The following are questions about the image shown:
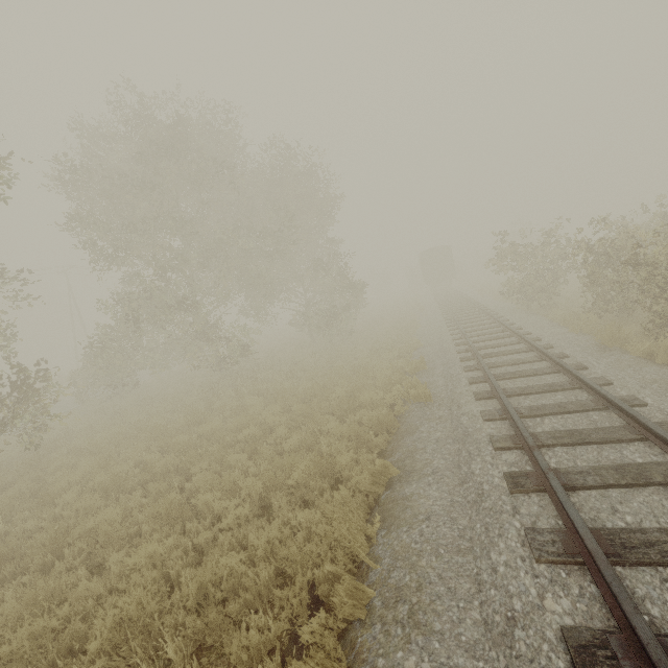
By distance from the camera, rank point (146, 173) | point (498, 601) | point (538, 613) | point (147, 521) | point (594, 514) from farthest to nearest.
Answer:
point (146, 173) → point (147, 521) → point (594, 514) → point (498, 601) → point (538, 613)

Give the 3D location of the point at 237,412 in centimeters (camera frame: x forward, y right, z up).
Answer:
(1163, -336, -274)

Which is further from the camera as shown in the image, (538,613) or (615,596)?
(538,613)

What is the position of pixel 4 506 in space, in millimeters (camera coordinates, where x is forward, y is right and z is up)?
(7766, -7656, -4016)

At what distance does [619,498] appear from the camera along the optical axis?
12.3ft

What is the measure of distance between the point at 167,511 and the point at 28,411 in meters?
8.27

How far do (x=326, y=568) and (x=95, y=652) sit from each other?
2594 mm

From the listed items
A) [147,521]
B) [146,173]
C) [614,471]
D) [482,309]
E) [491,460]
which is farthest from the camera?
[482,309]

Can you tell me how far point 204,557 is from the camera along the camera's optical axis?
5102mm

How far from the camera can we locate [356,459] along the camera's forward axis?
271 inches

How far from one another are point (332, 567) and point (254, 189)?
20.6 metres

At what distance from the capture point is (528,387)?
706cm

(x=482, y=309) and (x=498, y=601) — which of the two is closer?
(x=498, y=601)

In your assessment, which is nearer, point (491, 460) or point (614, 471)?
point (614, 471)

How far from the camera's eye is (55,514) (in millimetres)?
7363

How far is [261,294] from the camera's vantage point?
60.4 feet

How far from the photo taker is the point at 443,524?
13.7 feet

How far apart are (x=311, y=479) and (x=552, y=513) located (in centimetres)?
390

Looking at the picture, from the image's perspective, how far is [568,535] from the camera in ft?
11.0

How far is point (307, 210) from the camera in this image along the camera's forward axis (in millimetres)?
19922

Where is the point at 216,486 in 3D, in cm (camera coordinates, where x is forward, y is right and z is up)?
(702, -247, -321)

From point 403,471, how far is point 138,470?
22.9ft

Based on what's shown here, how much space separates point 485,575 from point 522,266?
1551cm
